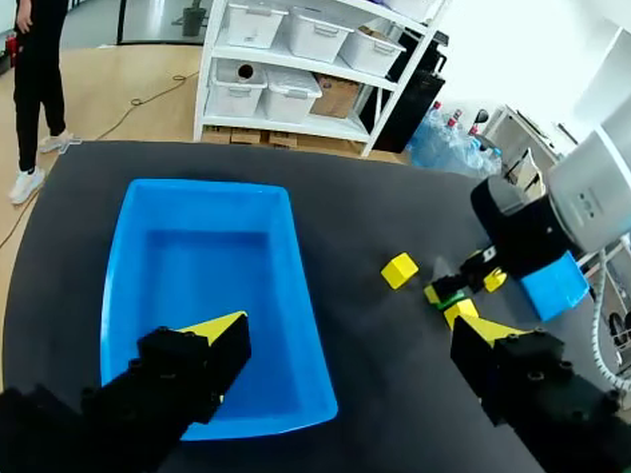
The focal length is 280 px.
| camera distance difference pixel [473, 132] vs pixel [485, 253] (inches) | 60.7 |
| camera distance difference pixel [162, 143] vs pixel [408, 396] (inches) | 4.2 |
| camera distance difference pixel [457, 144] vs pixel [209, 167] (inches) | 49.5 |
